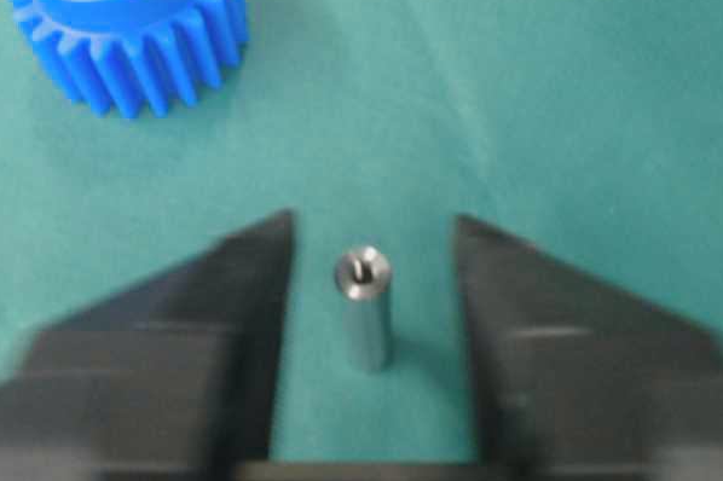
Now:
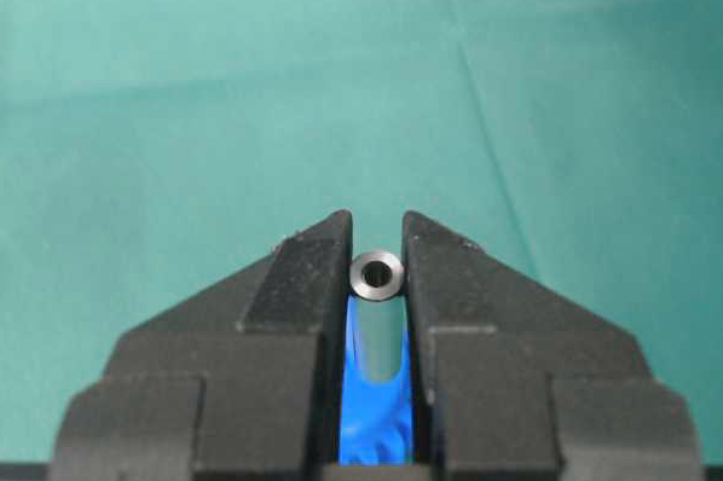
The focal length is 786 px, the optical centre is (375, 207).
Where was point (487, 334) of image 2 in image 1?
on the gripper
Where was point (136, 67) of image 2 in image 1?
out of view
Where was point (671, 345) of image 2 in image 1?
out of view
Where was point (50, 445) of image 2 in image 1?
out of view
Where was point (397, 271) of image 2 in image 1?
moved
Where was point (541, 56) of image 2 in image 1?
out of view
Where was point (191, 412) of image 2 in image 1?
on the gripper
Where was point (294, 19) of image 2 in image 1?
out of view
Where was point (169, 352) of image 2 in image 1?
on the gripper
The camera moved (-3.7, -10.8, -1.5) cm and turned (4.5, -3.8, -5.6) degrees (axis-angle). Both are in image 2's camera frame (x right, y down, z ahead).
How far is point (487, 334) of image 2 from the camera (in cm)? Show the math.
Match in image 1: it moves with the camera, so can't triangulate
Estimated depth: about 9.6 cm
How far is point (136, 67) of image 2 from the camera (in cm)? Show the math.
Match in image 1: out of view, so can't triangulate
Estimated depth: about 36.3 cm
